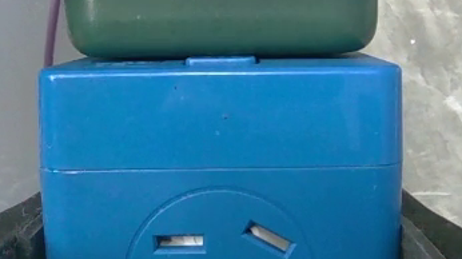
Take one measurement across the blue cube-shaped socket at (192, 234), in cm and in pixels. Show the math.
Physical size ≈ 5.7 cm
Opposite edges: (45, 237), (398, 230)
Apparent size = √((398 − 45)² + (237 − 230)²) = 353 px
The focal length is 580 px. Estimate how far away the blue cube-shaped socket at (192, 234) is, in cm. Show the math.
Distance from the camera = focal length × physical size / apparent size = 580 × 5.7 / 353 = 9.4 cm
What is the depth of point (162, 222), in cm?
9.1
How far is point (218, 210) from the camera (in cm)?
9.1
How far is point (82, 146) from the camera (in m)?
0.090
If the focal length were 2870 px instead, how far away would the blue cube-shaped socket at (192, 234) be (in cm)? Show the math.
Distance from the camera = focal length × physical size / apparent size = 2870 × 5.7 / 353 = 46.3 cm
